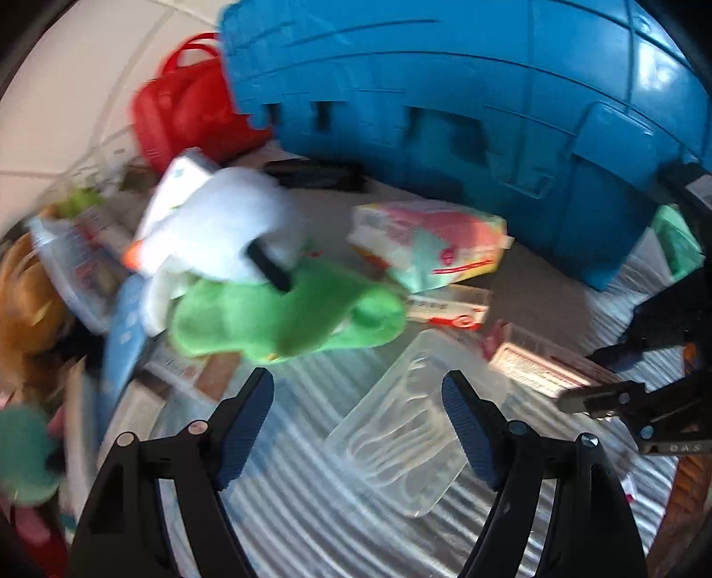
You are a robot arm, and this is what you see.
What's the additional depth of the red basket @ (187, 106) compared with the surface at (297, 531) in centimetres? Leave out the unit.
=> 19.9
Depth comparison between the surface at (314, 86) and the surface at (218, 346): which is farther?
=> surface at (314, 86)
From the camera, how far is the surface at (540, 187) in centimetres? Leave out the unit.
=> 14.5
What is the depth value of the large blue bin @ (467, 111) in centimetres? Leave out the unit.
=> 13.6
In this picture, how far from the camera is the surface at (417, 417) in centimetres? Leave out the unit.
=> 13.6
